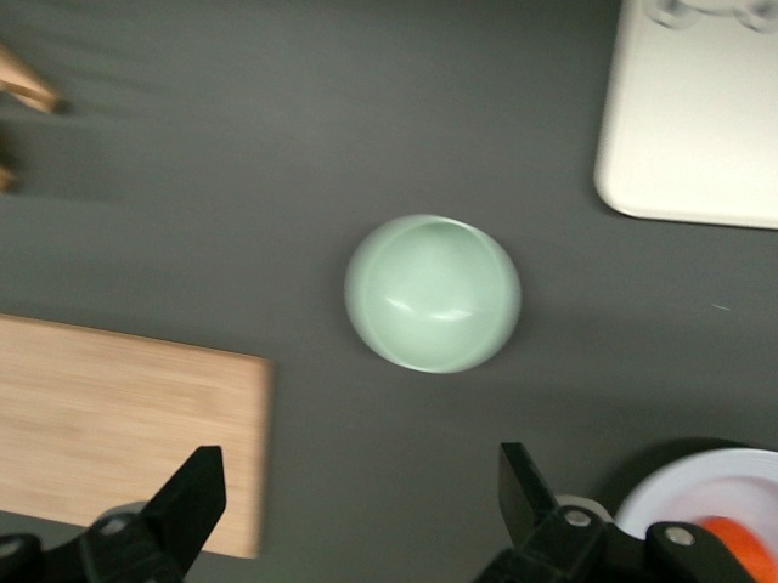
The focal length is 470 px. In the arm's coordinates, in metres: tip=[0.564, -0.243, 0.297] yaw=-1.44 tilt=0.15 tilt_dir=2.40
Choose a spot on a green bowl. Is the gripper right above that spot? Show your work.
Green bowl: at (433, 292)
Spot straight below the gripper: (417, 306)
Error right in the image ≈ 0.015 m
Error up in the image ≈ 0.013 m
Image right, in the arm's axes = (cos(yaw), sin(yaw)) = (cos(-1.44), sin(-1.44)) = (0.130, -0.991)
Image up, in the arm's axes = (-sin(yaw), cos(yaw)) = (0.991, 0.130)
Move = error right * image right + error up * image up = 0.015 * (0.130, -0.991) + 0.013 * (0.991, 0.130) = (0.015, -0.013) m
New position = tip + move = (0.564, -0.243) + (0.015, -0.013) = (0.579, -0.256) m
Length of the move = sqrt(0.015^2 + (-0.013)^2) = 0.01985 m
Lined up (within 0.02 m)? 0.01985 < 0.02, so yes
